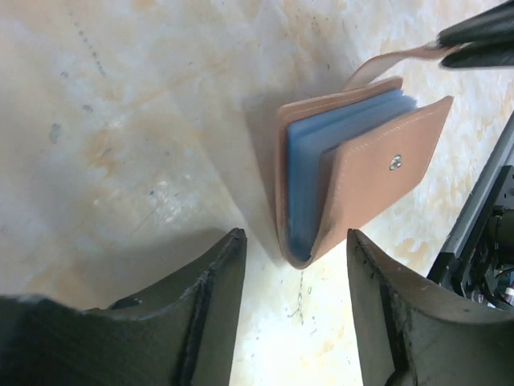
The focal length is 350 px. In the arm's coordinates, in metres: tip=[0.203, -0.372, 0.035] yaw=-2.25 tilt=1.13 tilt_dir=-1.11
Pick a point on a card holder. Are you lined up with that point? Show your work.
Card holder: pixel (373, 168)
Where the gripper would land if lowered straight down: (262, 236)
Error right in the picture: about 0.025 m
Error up in the picture: about 0.031 m
Picture right, in the arm's axes = (cos(yaw), sin(yaw)) = (cos(-2.25), sin(-2.25)) = (-0.628, -0.778)
Picture up, in the arm's axes = (-sin(yaw), cos(yaw)) = (0.778, -0.628)
Move = error right * picture right + error up * picture up = 0.025 * (-0.628, -0.778) + 0.031 * (0.778, -0.628) = (0.008, -0.039) m
Target = tip + move = (0.203, -0.372) + (0.008, -0.039) = (0.211, -0.411) m
Length of the move = sqrt(0.008^2 + (-0.039)^2) = 0.040 m
Lined up (within 0.02 m)? 0.040 >= 0.02, so no
